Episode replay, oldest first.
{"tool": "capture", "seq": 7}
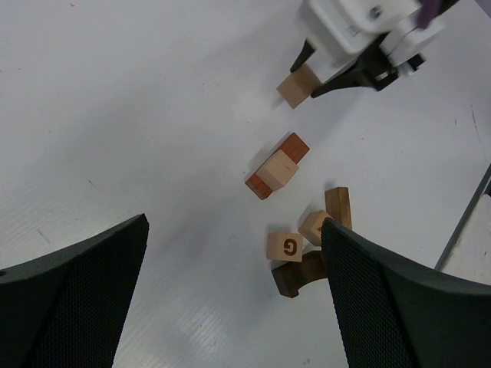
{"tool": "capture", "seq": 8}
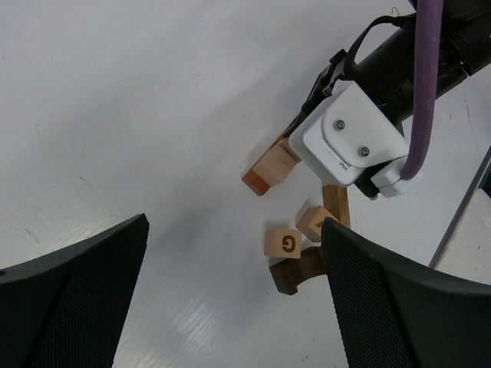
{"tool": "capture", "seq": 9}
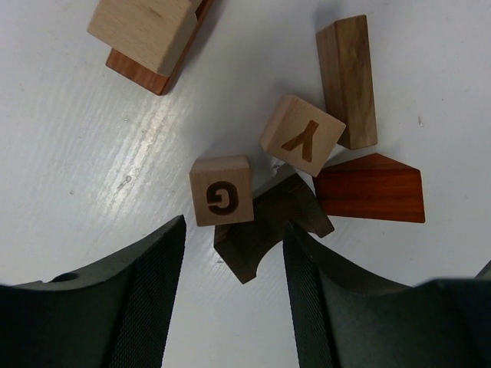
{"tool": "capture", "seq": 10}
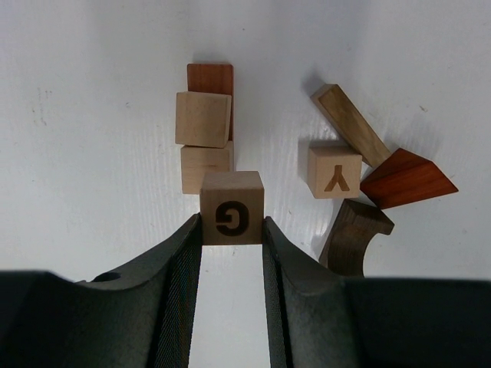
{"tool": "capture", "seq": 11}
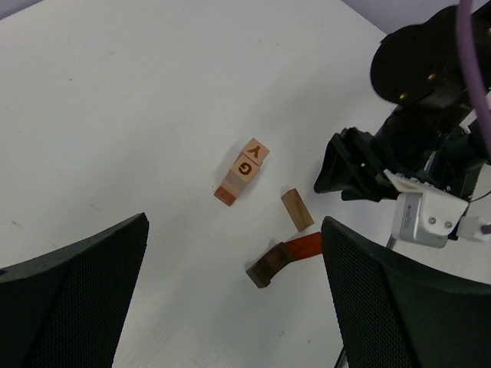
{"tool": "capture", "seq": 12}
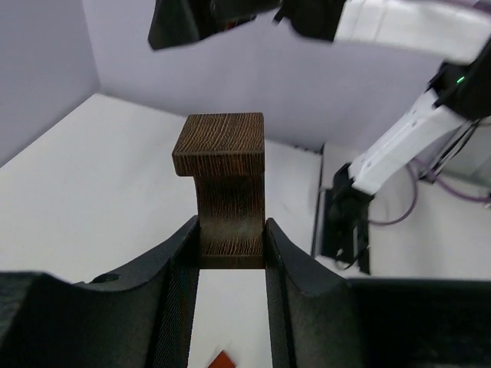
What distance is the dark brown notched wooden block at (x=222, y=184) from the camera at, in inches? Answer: 4.9 inches
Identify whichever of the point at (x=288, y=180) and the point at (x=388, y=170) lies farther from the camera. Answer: the point at (x=288, y=180)
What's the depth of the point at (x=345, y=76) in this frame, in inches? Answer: 28.8 inches
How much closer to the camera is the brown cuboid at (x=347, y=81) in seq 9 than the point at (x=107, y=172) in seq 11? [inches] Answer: 10.8 inches
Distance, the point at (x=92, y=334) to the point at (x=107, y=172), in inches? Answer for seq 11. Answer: 13.8 inches
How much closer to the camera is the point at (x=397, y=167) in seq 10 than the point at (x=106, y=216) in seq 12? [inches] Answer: 16.0 inches
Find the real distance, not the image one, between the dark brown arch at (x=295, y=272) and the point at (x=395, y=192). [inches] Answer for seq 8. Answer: 7.8 inches
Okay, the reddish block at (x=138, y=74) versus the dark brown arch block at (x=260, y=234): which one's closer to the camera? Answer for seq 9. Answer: the reddish block
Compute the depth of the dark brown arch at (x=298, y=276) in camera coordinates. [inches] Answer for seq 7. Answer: 13.1 inches
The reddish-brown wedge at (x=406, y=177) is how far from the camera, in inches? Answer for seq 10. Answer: 7.8 inches
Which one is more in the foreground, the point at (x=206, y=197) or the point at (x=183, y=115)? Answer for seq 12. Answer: the point at (x=206, y=197)
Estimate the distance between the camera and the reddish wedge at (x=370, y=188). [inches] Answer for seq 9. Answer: 6.3 inches
